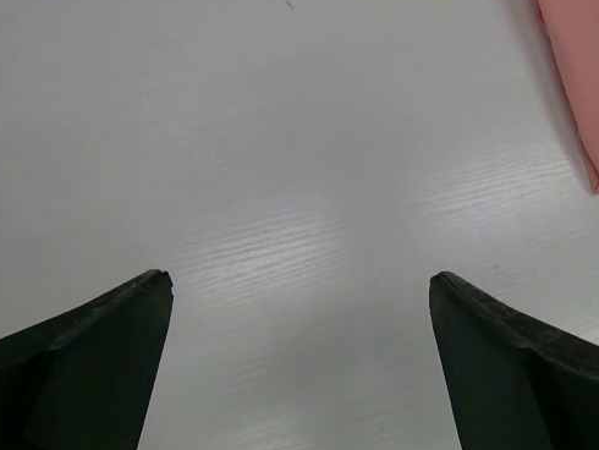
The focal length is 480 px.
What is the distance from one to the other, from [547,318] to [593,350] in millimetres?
250

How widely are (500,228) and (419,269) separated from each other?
0.200 feet

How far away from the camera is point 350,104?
0.33m

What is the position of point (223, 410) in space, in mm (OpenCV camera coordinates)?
(-48, 117, 302)

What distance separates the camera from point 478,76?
0.33 metres

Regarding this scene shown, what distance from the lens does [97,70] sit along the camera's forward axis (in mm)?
333

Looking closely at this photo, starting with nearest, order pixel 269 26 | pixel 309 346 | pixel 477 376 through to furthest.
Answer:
pixel 477 376 < pixel 309 346 < pixel 269 26

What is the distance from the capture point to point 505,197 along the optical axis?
314mm

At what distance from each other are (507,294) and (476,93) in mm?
137

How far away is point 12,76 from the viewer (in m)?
0.33

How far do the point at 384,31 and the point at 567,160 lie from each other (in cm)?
15.4

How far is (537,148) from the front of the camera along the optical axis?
1.040ft

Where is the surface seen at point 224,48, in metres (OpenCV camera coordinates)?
(-0.052, -0.122, 0.333)

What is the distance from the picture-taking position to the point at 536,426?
0.08 m

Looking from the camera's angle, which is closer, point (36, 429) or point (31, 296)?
point (36, 429)

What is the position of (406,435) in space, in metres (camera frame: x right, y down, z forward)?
(0.068, 0.133, 0.297)

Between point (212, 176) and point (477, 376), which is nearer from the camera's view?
point (477, 376)

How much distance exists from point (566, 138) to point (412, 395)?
20.1cm

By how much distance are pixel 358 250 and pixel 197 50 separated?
176mm

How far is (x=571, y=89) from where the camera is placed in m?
0.31

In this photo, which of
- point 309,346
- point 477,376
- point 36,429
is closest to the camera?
point 36,429

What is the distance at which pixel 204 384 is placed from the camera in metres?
0.30

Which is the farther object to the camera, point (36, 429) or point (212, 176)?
point (212, 176)
